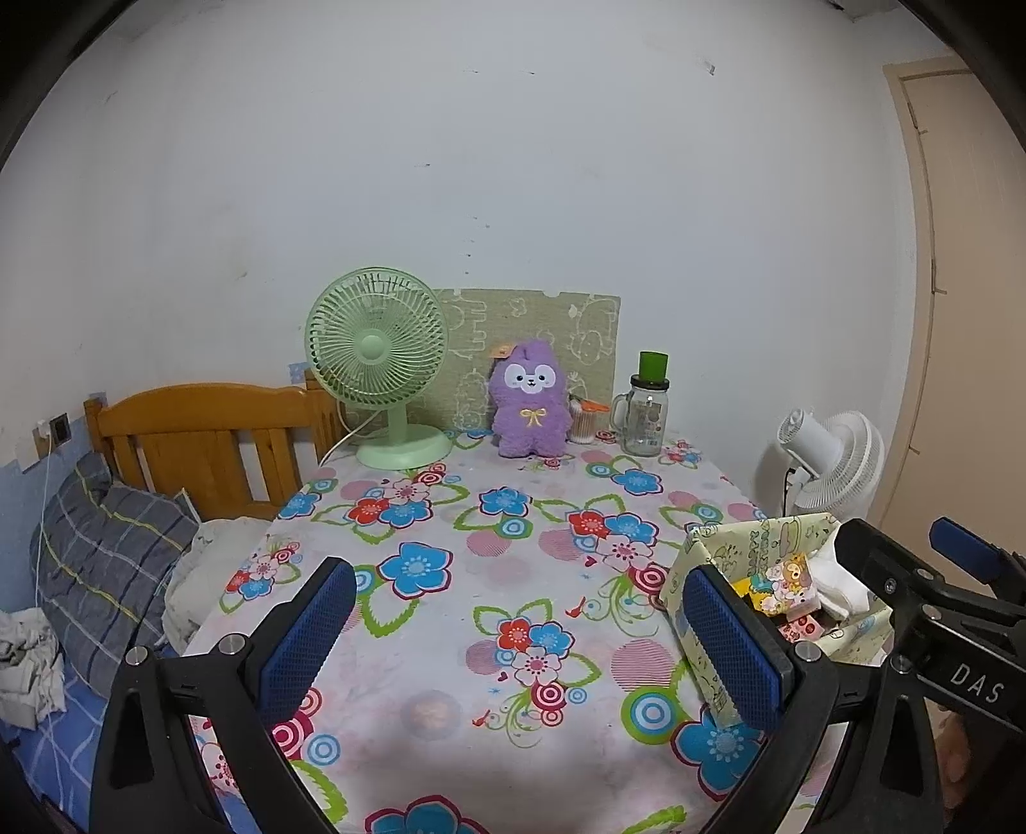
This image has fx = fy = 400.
Set the gripper width for the purple plush toy at (529, 383): how wide is it (inches)? Digits only.

4.9

Need the farther of the green desk fan at (376, 328) and the wooden headboard at (186, 430) from the camera.

wooden headboard

Give me the depth of the purple plush toy at (529, 383). Give it in inches. Digits only.

26.9

